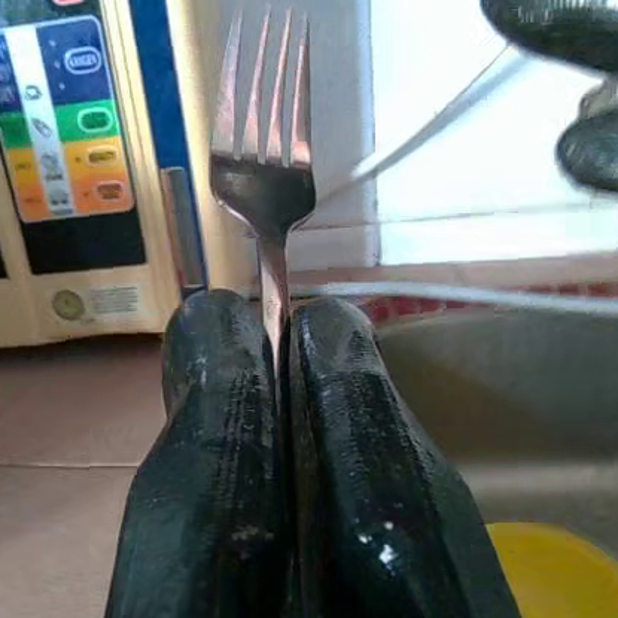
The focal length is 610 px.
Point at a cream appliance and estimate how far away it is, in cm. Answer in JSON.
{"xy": [5, 100], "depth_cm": 31.8}
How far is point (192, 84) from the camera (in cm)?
31.1
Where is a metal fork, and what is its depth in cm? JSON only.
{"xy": [267, 188], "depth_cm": 13.1}
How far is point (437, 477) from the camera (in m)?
0.06
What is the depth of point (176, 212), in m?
0.33
